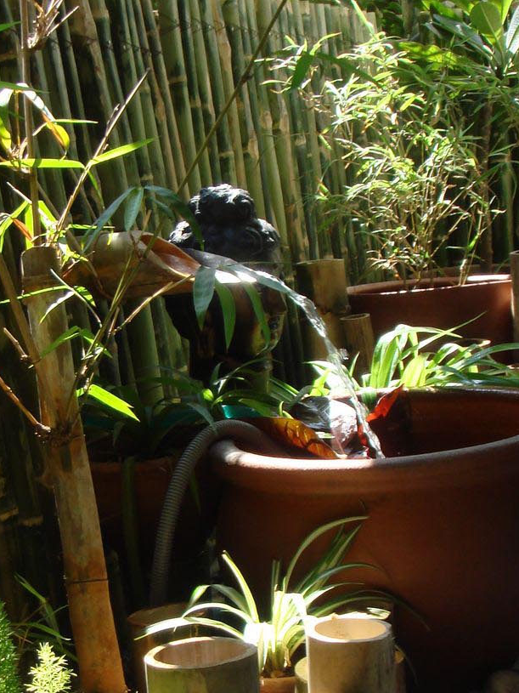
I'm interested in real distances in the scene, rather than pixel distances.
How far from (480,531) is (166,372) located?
0.88 meters

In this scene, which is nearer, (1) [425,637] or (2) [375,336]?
(1) [425,637]

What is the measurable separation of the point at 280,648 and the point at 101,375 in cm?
91

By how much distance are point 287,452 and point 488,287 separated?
132 centimetres

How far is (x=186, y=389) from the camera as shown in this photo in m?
2.50

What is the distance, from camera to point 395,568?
2.03m

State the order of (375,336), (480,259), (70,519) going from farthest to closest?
(480,259) > (375,336) > (70,519)

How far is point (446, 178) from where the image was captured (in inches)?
156

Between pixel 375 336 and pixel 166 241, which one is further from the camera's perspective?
pixel 375 336

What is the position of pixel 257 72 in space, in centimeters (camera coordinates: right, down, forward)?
(-1, -85, 375)

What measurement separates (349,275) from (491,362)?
145 centimetres

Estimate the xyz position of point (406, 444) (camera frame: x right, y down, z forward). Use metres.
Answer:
(0.32, 0.21, 2.51)

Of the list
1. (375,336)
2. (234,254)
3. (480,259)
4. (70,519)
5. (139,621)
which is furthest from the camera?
(480,259)

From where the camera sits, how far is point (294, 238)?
12.5ft

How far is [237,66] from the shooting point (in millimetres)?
3558

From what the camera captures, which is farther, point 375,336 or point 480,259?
point 480,259

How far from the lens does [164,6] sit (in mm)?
3107

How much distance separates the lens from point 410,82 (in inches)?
161

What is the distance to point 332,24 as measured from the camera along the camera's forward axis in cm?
438

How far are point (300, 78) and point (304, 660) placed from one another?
3.16 ft

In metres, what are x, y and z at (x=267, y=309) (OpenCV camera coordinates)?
(0.02, -0.08, 2.58)

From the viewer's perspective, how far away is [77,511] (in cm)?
157

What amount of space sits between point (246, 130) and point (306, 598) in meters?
1.94
